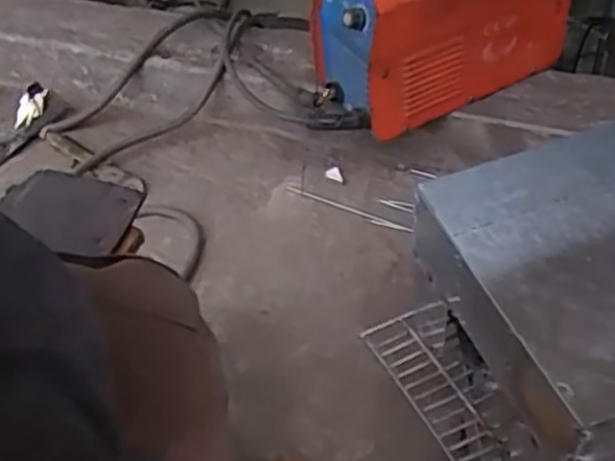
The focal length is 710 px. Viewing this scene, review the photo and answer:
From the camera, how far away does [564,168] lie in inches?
22.71

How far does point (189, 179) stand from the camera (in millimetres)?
1083

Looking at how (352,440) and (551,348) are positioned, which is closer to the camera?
(551,348)

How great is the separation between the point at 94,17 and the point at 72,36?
0.175 ft

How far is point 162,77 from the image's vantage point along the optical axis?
1112 mm

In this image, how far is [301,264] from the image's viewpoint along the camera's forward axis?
947mm

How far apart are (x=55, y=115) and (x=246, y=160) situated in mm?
373

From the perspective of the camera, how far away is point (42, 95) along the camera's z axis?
4.028 feet

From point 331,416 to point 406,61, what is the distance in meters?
0.416

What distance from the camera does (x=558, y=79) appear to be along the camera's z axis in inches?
38.57

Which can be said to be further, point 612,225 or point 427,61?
point 427,61

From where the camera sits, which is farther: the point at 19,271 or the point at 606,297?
the point at 606,297

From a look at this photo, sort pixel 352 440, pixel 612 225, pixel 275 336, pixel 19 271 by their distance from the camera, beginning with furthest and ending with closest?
pixel 275 336 → pixel 352 440 → pixel 612 225 → pixel 19 271

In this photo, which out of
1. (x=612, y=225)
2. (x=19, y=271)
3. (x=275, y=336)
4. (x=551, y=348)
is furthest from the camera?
(x=275, y=336)

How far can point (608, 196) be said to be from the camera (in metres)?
0.583

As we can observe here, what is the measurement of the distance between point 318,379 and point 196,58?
54.2 centimetres

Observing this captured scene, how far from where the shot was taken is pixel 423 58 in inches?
33.64

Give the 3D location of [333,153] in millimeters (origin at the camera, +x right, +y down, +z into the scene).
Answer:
(40, -117, 1074)

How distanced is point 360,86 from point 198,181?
309 mm

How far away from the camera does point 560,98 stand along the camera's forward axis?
958mm

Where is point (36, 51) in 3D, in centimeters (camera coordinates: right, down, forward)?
(-43.8, -29.0, 119.0)

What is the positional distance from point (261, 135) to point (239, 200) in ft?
0.399

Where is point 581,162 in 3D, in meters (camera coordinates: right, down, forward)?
(0.230, -0.057, 0.583)
